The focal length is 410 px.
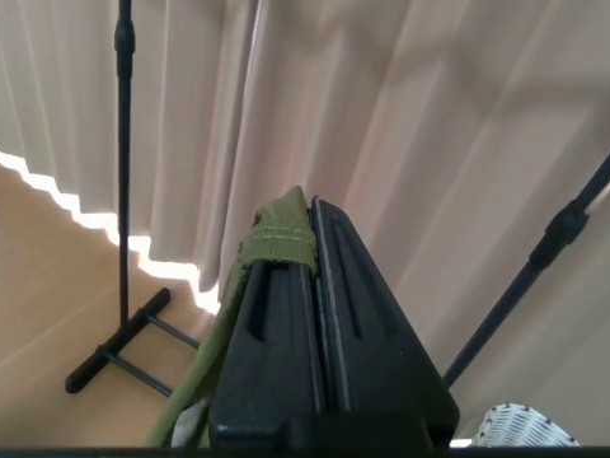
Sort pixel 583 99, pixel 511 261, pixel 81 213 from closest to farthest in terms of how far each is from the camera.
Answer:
pixel 583 99 < pixel 511 261 < pixel 81 213

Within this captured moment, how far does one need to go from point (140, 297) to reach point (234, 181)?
0.492 metres

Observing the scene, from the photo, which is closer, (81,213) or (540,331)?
(540,331)

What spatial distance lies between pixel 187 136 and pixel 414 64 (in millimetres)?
579

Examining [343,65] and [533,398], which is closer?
[343,65]

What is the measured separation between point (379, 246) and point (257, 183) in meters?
0.329

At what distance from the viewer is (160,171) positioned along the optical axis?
1.110 meters

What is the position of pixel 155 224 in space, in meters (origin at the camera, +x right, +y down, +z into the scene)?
(-0.452, -0.013, 1.221)

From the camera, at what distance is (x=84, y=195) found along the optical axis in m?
1.294

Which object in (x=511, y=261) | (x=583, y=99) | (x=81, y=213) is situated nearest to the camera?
(x=583, y=99)

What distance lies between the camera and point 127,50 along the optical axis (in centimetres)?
61.0

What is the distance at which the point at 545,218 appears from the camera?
806 mm

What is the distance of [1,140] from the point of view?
1.376 meters

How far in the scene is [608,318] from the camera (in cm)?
85.0

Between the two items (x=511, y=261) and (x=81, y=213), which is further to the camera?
(x=81, y=213)

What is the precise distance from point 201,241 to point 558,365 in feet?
3.077

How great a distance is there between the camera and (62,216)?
1.366 metres

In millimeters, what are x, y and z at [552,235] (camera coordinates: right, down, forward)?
(302, 9, 525)

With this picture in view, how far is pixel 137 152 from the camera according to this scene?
1.128 m

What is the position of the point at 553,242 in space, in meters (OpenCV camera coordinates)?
(0.305, 0.016, 0.528)

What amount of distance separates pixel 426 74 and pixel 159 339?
924 millimetres

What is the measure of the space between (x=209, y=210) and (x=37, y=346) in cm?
56.8

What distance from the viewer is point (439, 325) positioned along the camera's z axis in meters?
1.014
